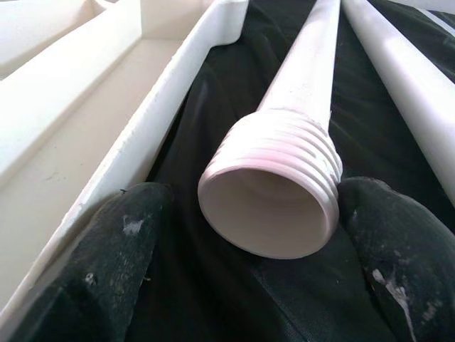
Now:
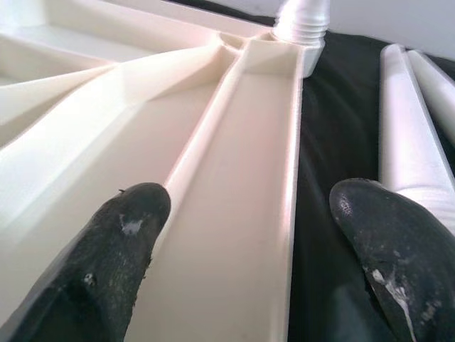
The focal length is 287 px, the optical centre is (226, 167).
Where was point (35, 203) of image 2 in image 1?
out of view
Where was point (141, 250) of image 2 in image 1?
on the gripper
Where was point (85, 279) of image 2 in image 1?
on the gripper
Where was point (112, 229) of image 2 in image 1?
on the gripper
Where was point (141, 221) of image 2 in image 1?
on the gripper
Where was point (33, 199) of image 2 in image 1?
out of view
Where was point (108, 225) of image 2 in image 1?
on the gripper
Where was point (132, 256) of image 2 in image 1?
on the gripper
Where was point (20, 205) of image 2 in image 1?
out of view
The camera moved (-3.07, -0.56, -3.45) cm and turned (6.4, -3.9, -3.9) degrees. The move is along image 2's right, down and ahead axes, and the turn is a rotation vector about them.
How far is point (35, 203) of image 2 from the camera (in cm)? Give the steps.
In image 1: out of view, so can't triangulate
Depth ~ 12.6 cm
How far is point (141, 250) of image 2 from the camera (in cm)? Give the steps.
In image 1: it moves with the camera, so can't triangulate
Depth ~ 7.5 cm
